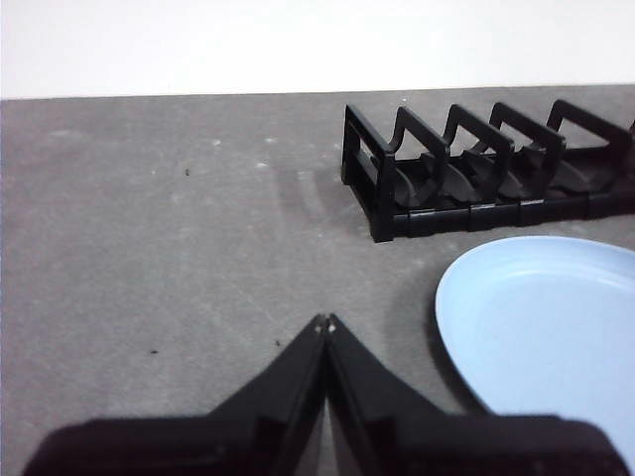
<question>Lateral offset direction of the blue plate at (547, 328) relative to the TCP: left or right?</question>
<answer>From what I can see, right.</answer>
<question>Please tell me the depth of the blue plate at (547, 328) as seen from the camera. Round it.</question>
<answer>Roughly 0.29 metres.</answer>
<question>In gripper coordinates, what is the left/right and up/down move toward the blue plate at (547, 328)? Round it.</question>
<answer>Shift 0.14 metres to the right and 0.08 metres down.</answer>
